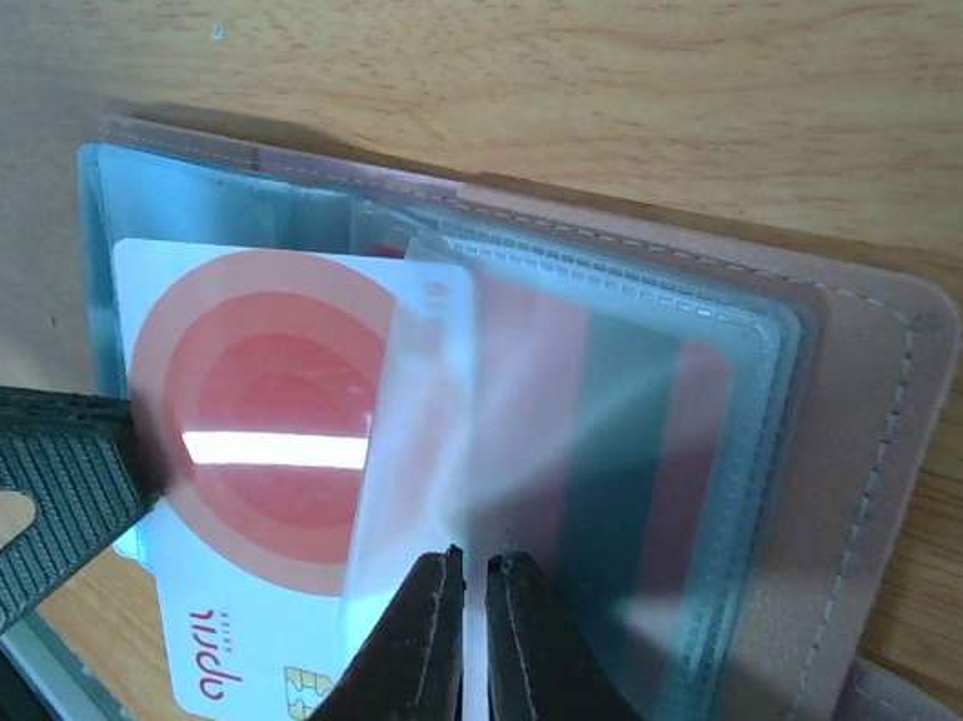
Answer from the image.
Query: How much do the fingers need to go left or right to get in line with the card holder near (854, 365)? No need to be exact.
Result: 4 centimeters right, more or less.
